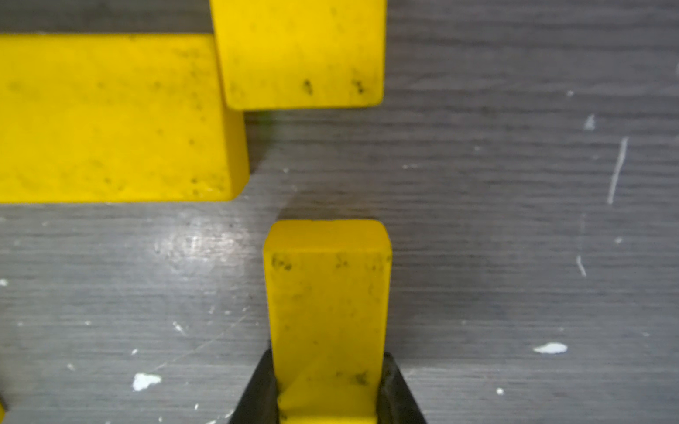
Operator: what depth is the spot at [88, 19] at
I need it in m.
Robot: about 0.059 metres
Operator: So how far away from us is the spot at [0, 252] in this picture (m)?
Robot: about 0.081 metres
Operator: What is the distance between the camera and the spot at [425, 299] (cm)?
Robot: about 8.7 centimetres
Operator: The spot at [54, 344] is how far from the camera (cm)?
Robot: about 9.4 centimetres
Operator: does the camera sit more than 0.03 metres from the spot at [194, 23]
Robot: yep
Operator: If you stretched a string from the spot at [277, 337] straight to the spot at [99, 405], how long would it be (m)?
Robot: about 0.082 metres
